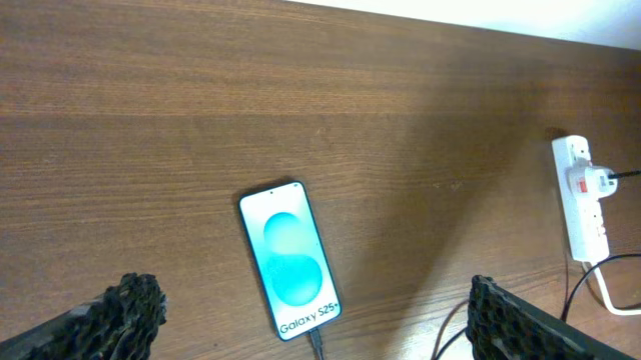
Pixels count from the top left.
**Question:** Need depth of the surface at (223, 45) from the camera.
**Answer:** The surface at (223, 45) appears at a camera distance of 366 mm.

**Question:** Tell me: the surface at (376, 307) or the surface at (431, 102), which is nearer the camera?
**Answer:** Comparing the surface at (376, 307) and the surface at (431, 102), the smaller distance from the camera belongs to the surface at (376, 307).

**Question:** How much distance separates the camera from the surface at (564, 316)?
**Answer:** The depth of the surface at (564, 316) is 506 mm.

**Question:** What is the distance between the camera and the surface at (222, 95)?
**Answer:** The surface at (222, 95) lies at roughly 358 mm from the camera.

